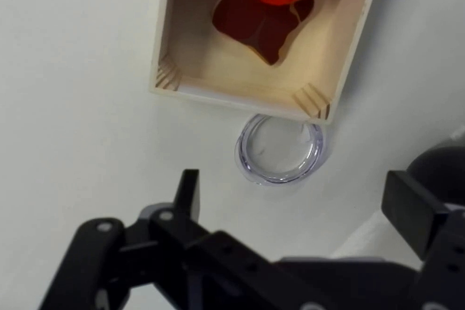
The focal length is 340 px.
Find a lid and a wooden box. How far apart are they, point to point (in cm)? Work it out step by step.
Lid: pixel (282, 144), depth ≈ 32.0 cm
Wooden box: pixel (209, 70), depth ≈ 28.9 cm
Difference across the image ≈ 9.1 cm
Depth difference = 32.0 − 28.9 = 3.1 cm
Straight-line distance = √(difference across the image² + depth difference²) = √(9.1² + 3.1²) = 9.6 cm
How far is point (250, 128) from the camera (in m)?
0.312
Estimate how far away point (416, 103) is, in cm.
31.4
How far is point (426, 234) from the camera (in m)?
0.126
